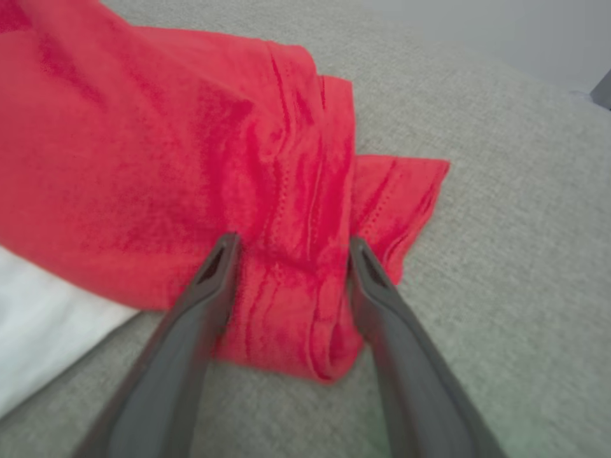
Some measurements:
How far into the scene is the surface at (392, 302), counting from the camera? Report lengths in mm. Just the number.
81
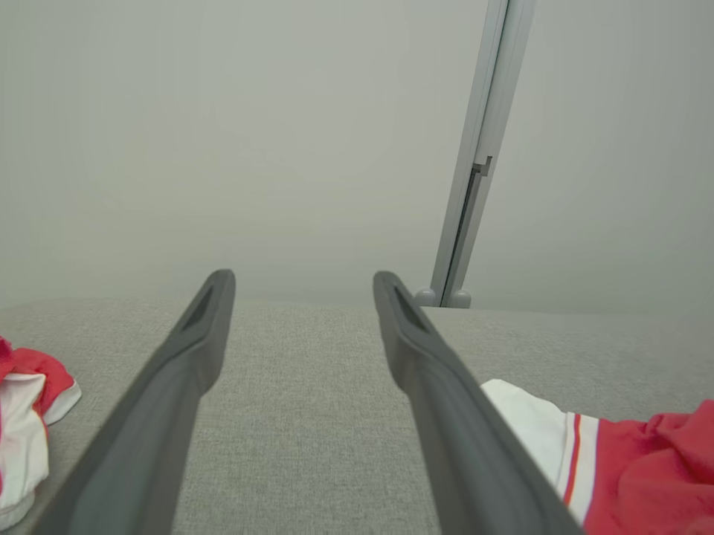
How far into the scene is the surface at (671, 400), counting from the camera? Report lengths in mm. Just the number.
324
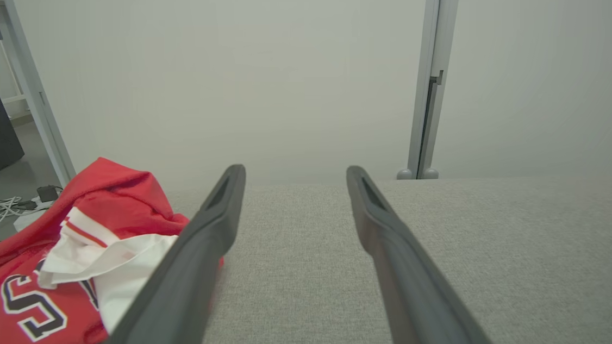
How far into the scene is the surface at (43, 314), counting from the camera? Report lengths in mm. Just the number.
176
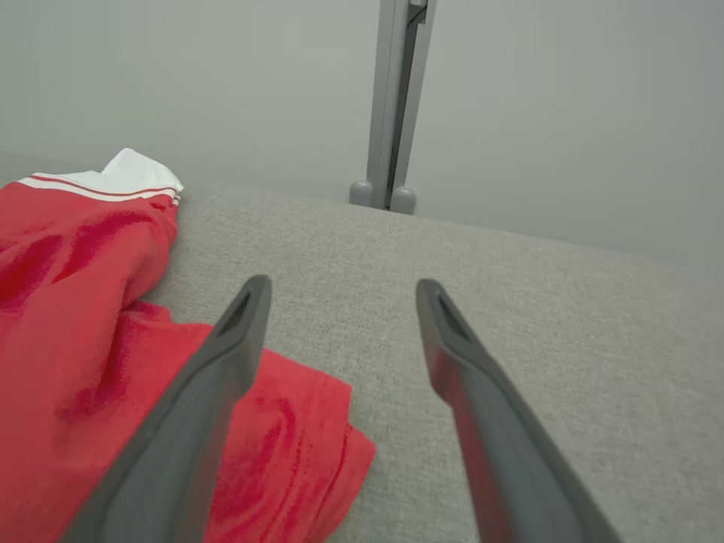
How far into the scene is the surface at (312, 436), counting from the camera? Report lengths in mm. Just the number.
143
